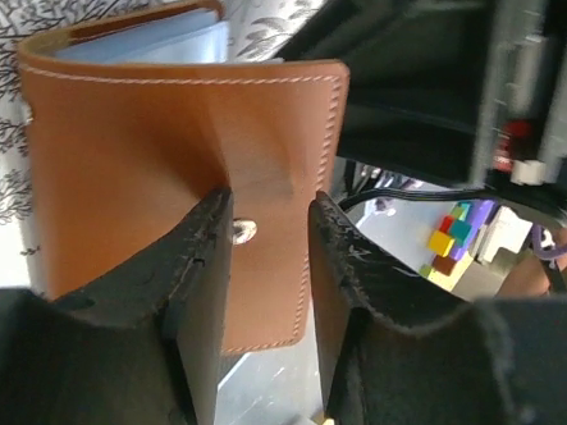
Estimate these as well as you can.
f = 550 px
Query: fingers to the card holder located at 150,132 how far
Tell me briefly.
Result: Looks like 3.7 cm.
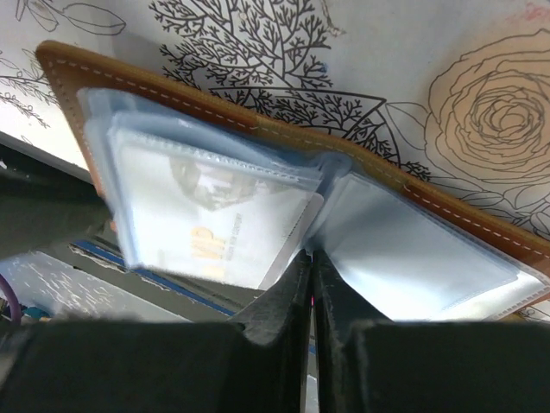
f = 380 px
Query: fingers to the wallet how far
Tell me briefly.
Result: Looks like 5.5 cm.
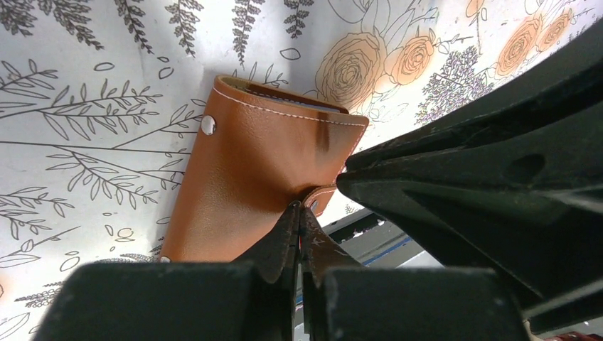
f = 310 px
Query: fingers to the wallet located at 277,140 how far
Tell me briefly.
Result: Looks like 4.5 cm.
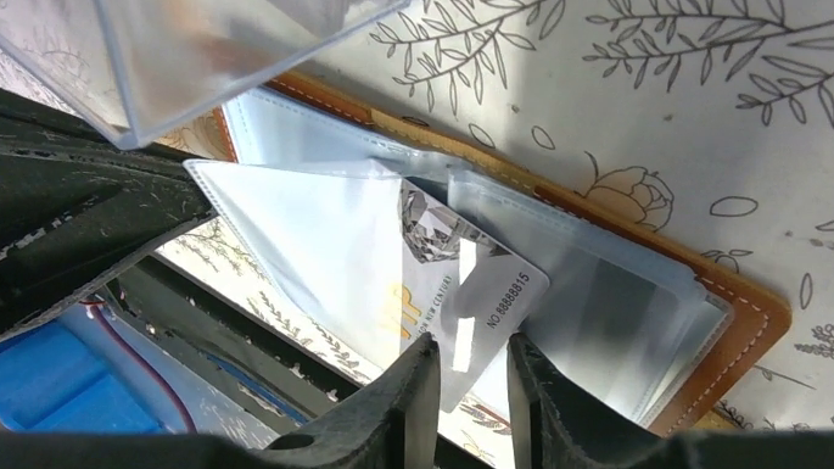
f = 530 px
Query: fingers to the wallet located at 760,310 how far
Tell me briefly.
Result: Looks like 7.4 cm.
